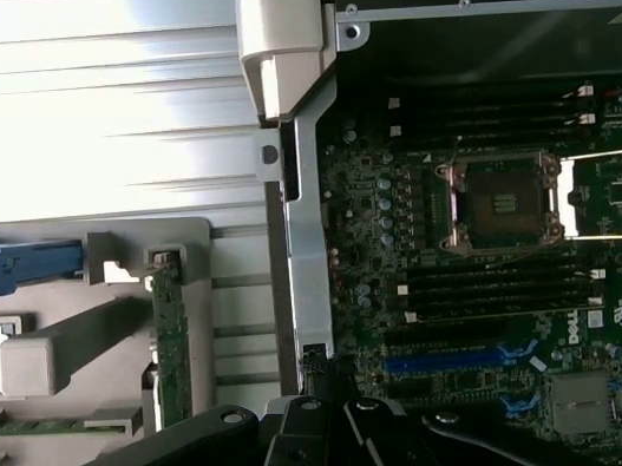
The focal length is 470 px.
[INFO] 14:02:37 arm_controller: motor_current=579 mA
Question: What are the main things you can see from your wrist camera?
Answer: Motherboard, grey fixture with circuit boards, metal bracket, black gripper

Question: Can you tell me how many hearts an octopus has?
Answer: Three hearts

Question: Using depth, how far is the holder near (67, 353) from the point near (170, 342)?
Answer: 7.5 centimeters.

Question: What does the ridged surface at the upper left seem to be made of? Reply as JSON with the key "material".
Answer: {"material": "metal"}

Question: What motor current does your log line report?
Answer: The log line reports a motor current of 579 mA.

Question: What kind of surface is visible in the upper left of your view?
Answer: A ridged, silvery metal surface

